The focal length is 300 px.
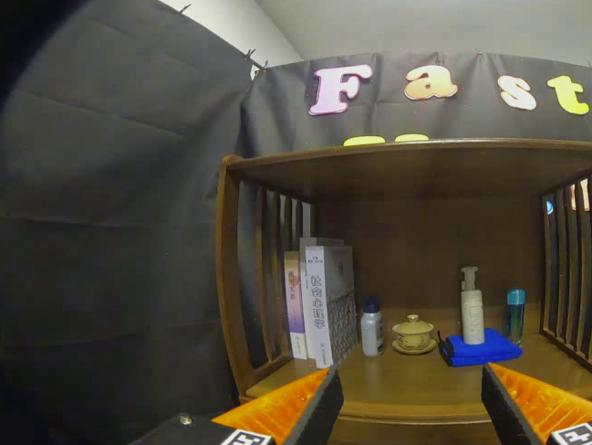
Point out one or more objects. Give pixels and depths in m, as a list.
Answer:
- crowded counter (399,381): 0.395 m
- wooden cabinet (426,285): 0.601 m
- shut drawer (412,440): 0.267 m

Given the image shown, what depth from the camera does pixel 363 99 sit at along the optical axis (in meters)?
1.239

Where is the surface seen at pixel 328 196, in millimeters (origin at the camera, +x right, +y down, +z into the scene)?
(67, -63, 621)

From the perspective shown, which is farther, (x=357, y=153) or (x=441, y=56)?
(x=441, y=56)

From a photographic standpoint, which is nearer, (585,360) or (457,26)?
(585,360)

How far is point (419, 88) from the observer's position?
1.155 metres

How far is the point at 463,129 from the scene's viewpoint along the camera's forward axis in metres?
1.022

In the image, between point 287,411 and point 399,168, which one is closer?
point 287,411

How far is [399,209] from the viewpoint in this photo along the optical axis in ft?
2.120

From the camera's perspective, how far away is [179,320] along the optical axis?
2.970 feet

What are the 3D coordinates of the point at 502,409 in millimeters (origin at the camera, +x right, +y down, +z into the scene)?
(74, 89, 76)

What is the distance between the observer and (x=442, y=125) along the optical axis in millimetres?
1060

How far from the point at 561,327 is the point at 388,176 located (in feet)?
1.559

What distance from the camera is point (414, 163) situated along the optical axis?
1.196ft

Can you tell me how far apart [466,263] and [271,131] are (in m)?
1.049

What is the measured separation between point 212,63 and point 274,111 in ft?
1.523

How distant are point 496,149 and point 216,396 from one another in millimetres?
1132

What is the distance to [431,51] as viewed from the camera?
1.208 m
